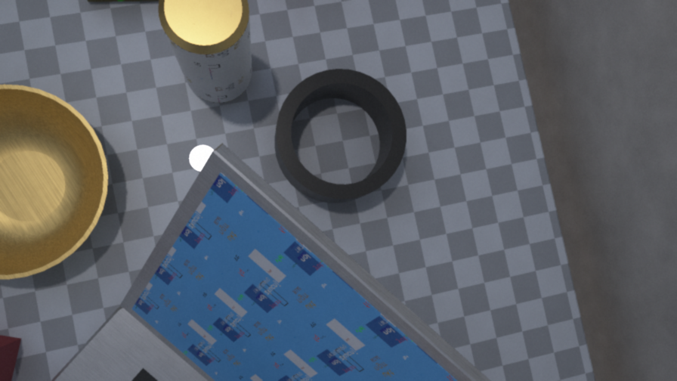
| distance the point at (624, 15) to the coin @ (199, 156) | 33.2 centimeters. |
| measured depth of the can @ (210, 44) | 35.1 centimeters. |
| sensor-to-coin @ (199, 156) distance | 47.5 centimeters. |
